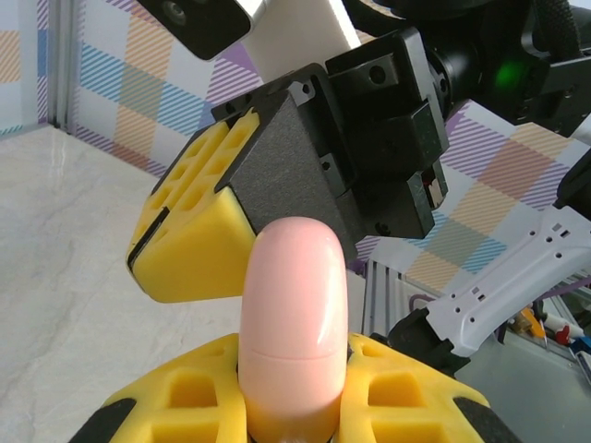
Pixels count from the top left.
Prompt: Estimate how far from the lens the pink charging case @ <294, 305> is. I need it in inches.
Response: 2.4 inches

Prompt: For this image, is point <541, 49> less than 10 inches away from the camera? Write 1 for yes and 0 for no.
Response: 1

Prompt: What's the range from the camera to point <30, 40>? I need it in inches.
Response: 25.4 inches

